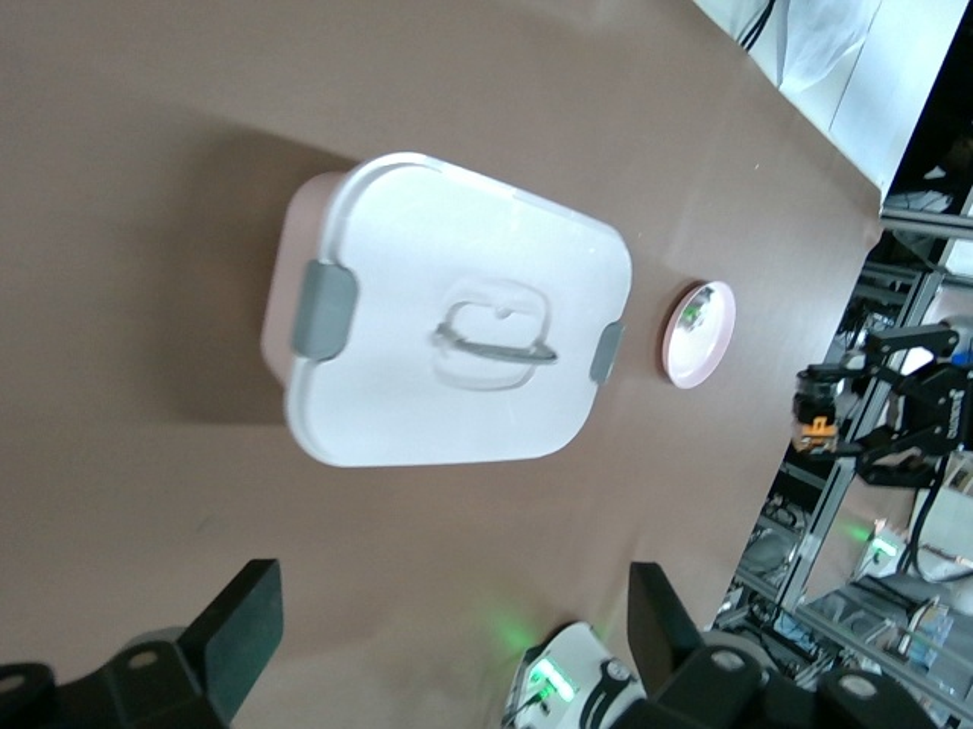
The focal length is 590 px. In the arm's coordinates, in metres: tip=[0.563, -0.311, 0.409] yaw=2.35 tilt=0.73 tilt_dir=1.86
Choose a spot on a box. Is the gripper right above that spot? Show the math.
Box: at (411, 274)
Going straight down, the gripper lands at: (150, 292)
Offset right in the image ~ 0.147 m
Offset up in the image ~ 0.018 m
Image right, in the arm's axes = (cos(yaw), sin(yaw)) = (cos(2.35), sin(2.35)) = (-0.703, 0.711)
Image up, in the arm's axes = (-sin(yaw), cos(yaw)) = (-0.711, -0.703)
Move = offset right * image right + offset up * image up = 0.147 * (-0.703, 0.711) + 0.018 * (-0.711, -0.703) = (-0.116, 0.092) m
New position = tip + move = (0.563, -0.311) + (-0.116, 0.092) = (0.447, -0.219) m
Length of the move = sqrt((-0.116)**2 + 0.092**2) = 0.148 m
Lined up (within 0.02 m)? 0.148 >= 0.02, so no
